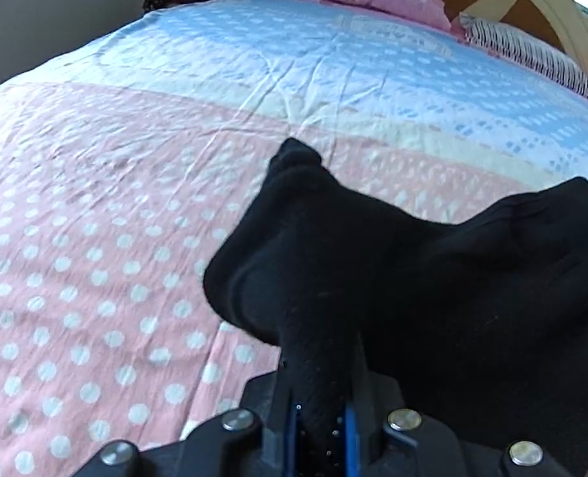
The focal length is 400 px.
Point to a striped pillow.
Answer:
(527, 49)

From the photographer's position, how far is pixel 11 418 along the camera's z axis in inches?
4.96

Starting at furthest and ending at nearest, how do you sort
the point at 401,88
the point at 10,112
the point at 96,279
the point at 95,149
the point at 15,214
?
the point at 401,88 > the point at 10,112 > the point at 95,149 > the point at 15,214 > the point at 96,279

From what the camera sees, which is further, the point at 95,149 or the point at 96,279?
the point at 95,149

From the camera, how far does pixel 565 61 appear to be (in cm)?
121.7

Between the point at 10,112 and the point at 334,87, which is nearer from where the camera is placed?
the point at 10,112

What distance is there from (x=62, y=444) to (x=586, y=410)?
9.27 inches

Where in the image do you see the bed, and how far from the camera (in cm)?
(41, 223), 21.0 cm

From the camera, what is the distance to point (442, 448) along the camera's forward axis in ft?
0.216

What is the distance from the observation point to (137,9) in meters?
1.644

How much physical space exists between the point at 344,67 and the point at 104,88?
351 millimetres

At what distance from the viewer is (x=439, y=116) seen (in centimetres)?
46.1

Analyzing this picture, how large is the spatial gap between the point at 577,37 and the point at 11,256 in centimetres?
211.8

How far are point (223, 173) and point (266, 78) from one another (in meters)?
0.227

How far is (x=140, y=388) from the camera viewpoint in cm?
15.5

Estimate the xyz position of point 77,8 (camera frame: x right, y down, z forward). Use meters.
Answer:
(-0.883, -0.917, 1.210)

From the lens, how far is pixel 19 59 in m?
1.015

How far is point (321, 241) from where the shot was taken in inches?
3.98

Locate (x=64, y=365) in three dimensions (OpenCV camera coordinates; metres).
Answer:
(-0.106, 0.057, 0.152)
